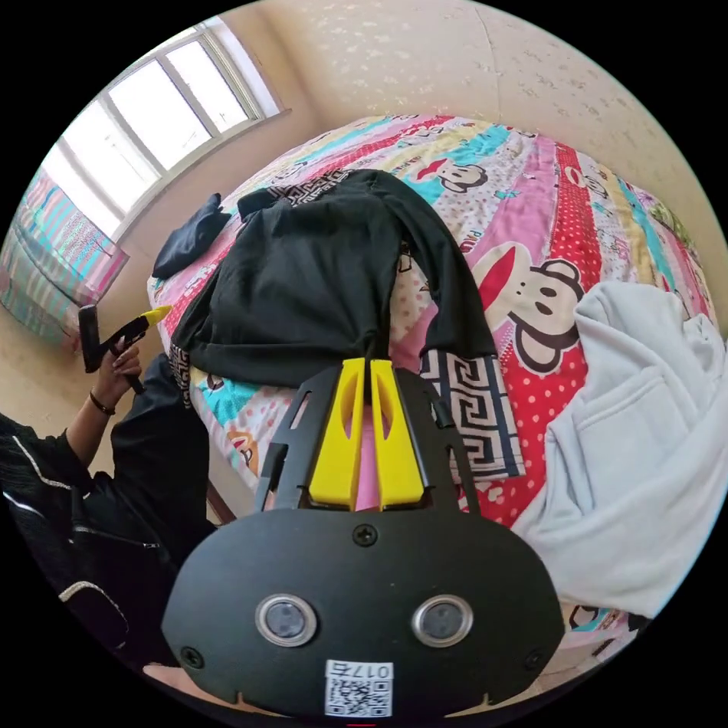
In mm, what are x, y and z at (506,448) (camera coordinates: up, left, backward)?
(-74, -127, -156)

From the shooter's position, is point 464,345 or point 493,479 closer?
point 493,479

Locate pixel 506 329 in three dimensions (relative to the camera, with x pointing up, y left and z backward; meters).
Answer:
(0.041, -0.168, -0.220)

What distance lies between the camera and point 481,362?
205mm

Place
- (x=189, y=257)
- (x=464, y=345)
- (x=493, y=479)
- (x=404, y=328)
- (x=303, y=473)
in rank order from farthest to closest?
(x=189, y=257)
(x=404, y=328)
(x=464, y=345)
(x=493, y=479)
(x=303, y=473)

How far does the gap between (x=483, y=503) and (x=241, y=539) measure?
0.602 feet

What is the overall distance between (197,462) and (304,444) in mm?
540

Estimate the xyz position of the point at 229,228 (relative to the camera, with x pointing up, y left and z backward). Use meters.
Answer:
(0.440, 0.434, -0.536)

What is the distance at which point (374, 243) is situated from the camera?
0.954 ft

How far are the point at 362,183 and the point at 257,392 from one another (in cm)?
49.1

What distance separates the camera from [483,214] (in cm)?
30.9

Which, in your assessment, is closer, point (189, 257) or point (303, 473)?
point (303, 473)

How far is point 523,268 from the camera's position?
24.5 cm

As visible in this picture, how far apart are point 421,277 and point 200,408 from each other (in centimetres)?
39.9

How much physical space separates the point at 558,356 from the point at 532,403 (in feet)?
0.221

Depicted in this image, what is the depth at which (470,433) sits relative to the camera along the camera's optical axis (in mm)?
168

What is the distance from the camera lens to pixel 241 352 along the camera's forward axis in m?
0.263

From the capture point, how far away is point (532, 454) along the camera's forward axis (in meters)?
0.161

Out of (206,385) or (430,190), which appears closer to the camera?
(206,385)

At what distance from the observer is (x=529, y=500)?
14.1 cm

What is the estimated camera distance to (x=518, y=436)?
0.569 ft

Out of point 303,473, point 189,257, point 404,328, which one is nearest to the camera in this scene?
point 303,473

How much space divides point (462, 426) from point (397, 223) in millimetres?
311
